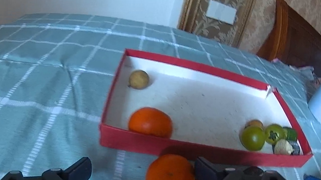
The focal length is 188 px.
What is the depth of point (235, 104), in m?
0.306
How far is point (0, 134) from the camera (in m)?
0.171
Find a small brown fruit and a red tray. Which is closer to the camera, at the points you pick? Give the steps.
Small brown fruit: at (139, 79), depth ~ 26.5 cm
Red tray: at (146, 143), depth ~ 18.1 cm
Comparison: 18.1 < 26.5
Answer: red tray
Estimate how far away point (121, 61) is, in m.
0.280
